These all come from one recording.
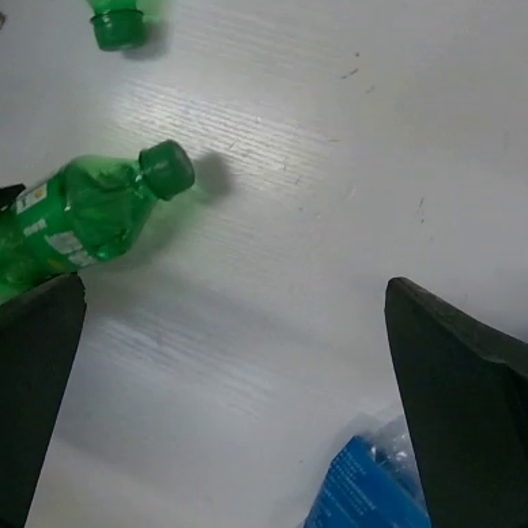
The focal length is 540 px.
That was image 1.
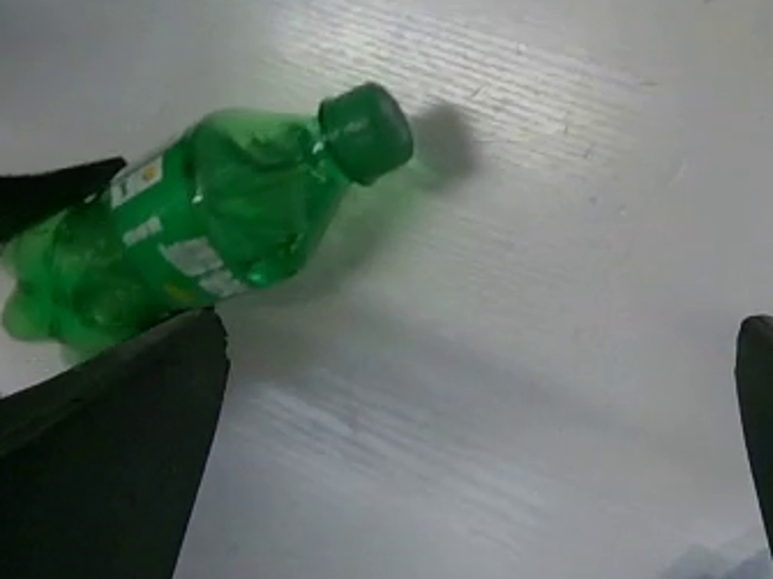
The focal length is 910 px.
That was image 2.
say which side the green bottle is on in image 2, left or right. left
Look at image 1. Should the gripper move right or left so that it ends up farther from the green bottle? right
